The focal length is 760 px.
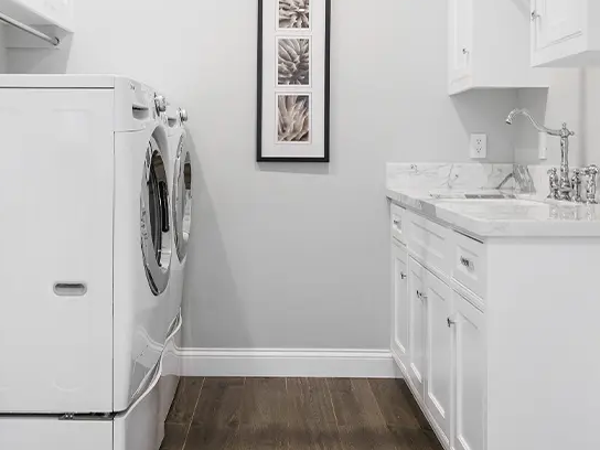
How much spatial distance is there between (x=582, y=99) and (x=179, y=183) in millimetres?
1501

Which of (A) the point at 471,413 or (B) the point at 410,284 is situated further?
(B) the point at 410,284

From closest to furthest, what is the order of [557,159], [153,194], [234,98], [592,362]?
[592,362]
[153,194]
[557,159]
[234,98]

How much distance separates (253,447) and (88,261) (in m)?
1.06

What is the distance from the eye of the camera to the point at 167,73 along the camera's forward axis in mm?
3501

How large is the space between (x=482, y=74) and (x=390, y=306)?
113 cm

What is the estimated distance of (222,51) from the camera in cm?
351

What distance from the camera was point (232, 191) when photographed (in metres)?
3.53

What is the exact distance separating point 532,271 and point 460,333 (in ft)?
1.19

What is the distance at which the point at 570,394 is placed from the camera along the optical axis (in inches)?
74.8

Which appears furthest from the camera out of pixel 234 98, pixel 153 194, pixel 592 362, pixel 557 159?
pixel 234 98

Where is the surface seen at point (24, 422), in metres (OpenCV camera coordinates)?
(-0.73, 0.52, 1.99)

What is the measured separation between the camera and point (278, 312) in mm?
3578

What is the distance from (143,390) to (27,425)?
38cm

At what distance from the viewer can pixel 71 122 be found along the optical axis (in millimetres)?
1945

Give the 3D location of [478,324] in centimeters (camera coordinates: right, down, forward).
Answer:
(46, 26, 198)

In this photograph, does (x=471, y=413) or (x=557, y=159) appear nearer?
(x=471, y=413)

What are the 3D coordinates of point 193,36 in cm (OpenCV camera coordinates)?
(-49, -87, 351)

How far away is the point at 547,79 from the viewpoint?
9.99 ft

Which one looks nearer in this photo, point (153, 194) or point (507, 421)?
point (507, 421)

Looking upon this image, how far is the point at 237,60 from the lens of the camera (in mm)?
3513

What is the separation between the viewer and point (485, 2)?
10.1ft

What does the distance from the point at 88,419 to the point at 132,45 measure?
6.64 feet
